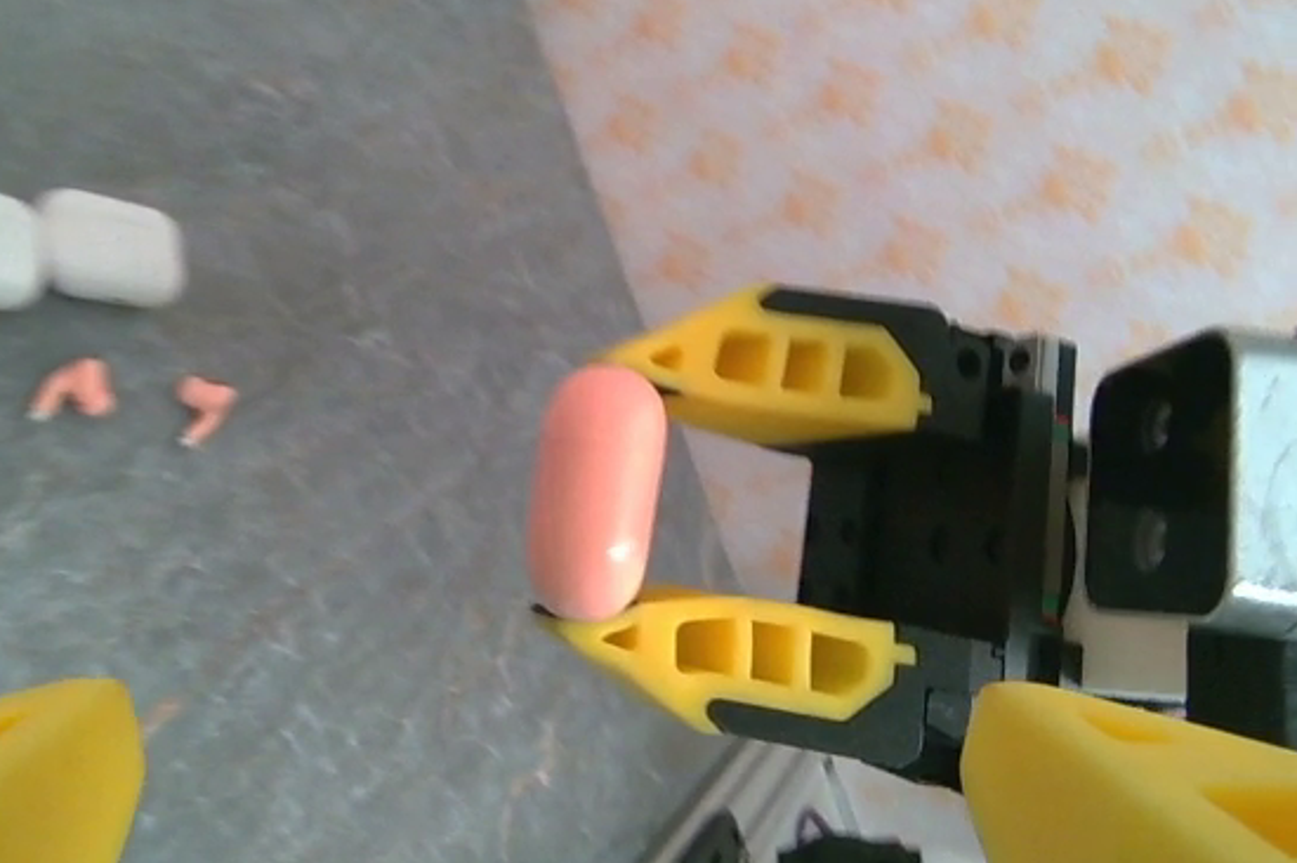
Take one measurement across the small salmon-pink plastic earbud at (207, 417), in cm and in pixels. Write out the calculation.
True size ≈ 2.5 cm
Edge pixels: (207, 380), (207, 439)
Size in the image = 439 − 380 = 59 px
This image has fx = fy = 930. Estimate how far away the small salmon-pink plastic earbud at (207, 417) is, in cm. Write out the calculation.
Distance from the camera = focal length × true size / size in the image = 930 × 2.5 / 59 = 39.4 cm
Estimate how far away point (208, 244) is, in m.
0.439
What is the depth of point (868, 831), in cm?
79.4
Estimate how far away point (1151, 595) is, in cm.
14.6
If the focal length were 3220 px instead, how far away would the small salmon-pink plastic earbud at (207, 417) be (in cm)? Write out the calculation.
Distance from the camera = focal length × true size / size in the image = 3220 × 2.5 / 59 = 136.4 cm
